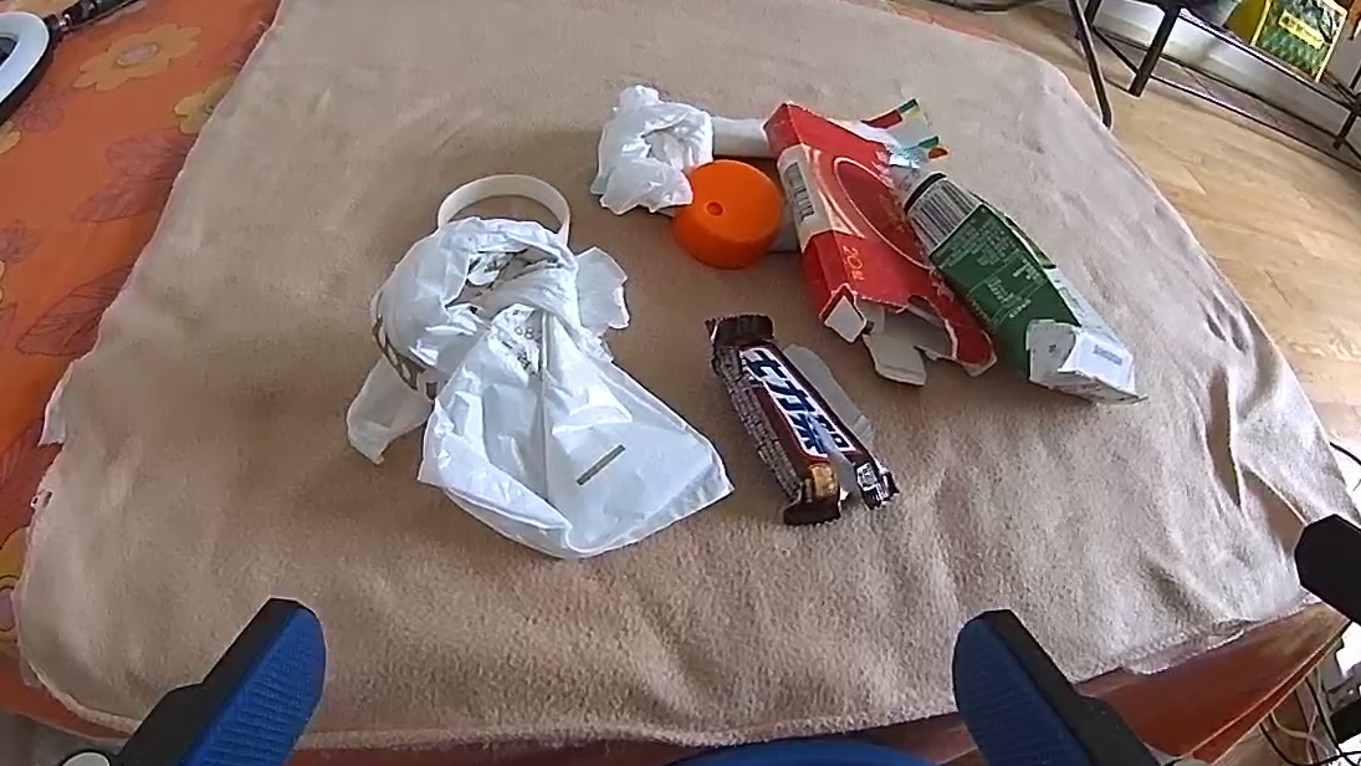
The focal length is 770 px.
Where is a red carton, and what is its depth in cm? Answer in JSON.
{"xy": [848, 231], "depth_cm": 30.1}
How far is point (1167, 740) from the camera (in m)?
0.37
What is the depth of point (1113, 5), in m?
1.59
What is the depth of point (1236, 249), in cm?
107.2
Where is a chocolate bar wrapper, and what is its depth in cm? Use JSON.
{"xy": [792, 418], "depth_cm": 25.7}
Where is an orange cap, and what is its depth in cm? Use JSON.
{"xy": [730, 215], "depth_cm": 31.2}
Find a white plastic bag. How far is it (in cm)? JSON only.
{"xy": [545, 407], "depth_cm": 23.5}
